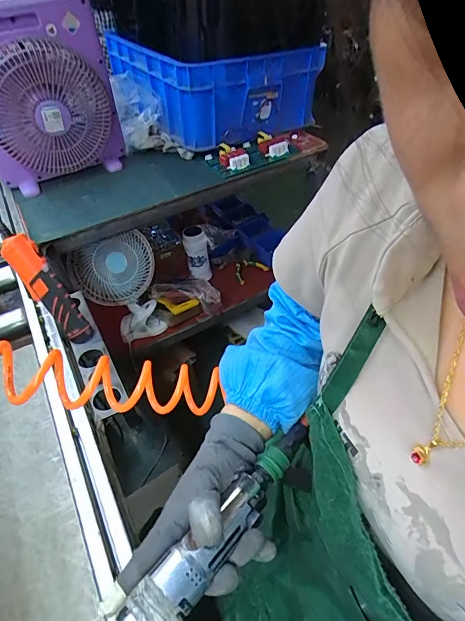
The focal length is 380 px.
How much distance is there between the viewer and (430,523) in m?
0.21

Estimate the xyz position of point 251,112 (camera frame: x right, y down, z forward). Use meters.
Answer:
(0.050, -0.509, 0.984)

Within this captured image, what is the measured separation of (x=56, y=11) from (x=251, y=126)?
482 millimetres

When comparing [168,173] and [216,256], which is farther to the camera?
[216,256]

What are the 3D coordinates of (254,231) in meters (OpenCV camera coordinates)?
(0.076, -0.274, 1.330)

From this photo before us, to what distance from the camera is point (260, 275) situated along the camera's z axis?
4.142 ft

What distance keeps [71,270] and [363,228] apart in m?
0.80

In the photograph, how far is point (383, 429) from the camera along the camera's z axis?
241mm

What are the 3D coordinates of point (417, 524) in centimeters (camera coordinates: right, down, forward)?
(10.6, 12.2, 21.8)

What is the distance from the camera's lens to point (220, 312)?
46.16 inches

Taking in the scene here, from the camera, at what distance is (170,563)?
299 mm

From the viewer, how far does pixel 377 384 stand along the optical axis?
24.4cm

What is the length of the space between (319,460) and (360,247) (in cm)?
16.4

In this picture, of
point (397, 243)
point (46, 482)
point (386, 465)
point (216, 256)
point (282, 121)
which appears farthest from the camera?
point (216, 256)

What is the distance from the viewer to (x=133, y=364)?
1.10m

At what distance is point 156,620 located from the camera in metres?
0.27

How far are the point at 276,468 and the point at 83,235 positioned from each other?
657mm

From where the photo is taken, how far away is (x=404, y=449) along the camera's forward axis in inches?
8.98

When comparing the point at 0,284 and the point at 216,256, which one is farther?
the point at 216,256

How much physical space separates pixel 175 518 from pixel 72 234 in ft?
2.10

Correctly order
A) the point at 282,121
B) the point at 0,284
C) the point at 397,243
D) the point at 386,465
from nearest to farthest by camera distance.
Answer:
1. the point at 397,243
2. the point at 386,465
3. the point at 0,284
4. the point at 282,121

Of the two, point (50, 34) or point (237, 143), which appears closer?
point (50, 34)

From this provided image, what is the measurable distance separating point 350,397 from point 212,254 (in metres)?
1.07
